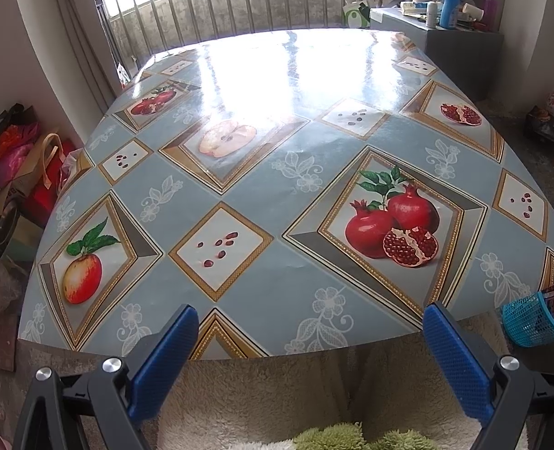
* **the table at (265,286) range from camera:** 193 mm
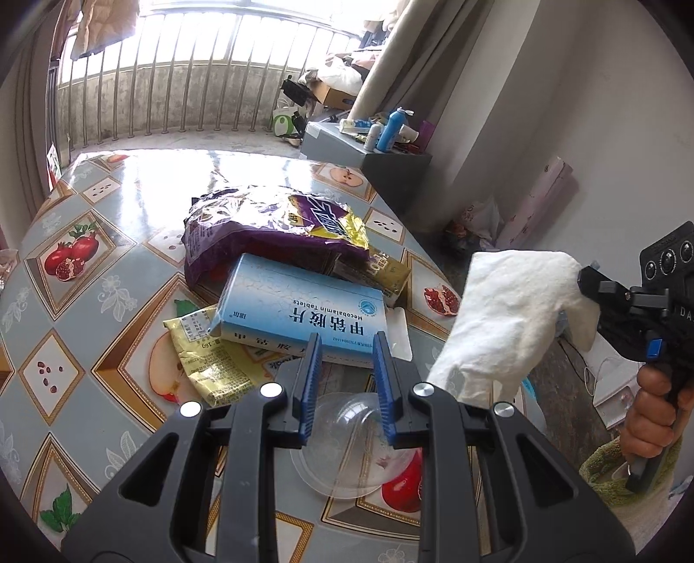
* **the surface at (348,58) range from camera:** 1193 mm
